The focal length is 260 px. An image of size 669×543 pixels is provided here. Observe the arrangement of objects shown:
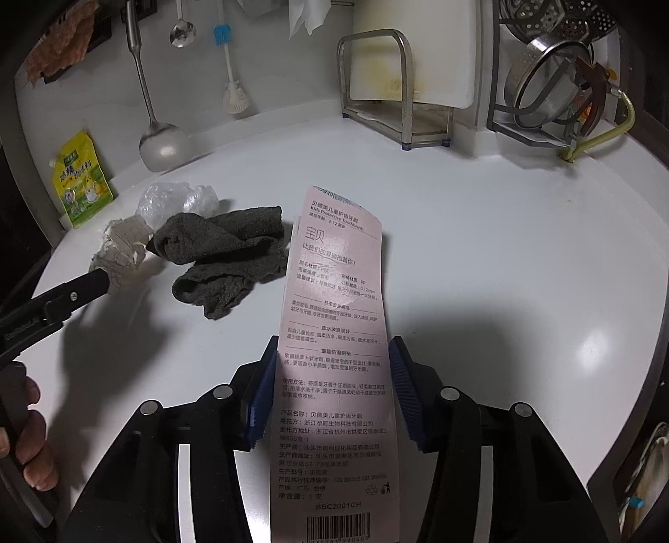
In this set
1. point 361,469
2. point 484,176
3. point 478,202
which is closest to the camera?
point 361,469

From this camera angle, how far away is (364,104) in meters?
0.384

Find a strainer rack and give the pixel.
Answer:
[552, 84]

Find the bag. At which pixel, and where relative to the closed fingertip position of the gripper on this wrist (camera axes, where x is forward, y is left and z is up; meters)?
[176, 201], offset (0.056, 0.141, 0.110)

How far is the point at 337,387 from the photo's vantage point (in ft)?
0.344

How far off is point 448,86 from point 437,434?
0.960ft

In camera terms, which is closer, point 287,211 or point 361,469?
point 361,469

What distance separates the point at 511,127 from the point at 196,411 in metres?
0.417

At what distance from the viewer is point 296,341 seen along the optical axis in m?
0.109

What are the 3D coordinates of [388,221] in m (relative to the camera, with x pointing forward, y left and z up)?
(0.197, -0.042, 0.050)

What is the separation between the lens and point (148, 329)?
0.148 meters

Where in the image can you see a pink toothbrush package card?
[335, 326]

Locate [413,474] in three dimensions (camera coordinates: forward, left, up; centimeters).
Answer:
(8.8, -3.4, -8.4)

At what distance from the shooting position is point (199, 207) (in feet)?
0.648

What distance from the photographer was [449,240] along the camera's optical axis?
0.178 metres

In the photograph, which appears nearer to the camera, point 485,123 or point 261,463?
point 261,463

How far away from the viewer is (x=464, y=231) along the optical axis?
184 mm

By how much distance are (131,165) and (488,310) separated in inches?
22.63

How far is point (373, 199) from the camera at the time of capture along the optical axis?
218 mm

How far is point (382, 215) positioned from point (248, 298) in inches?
4.81
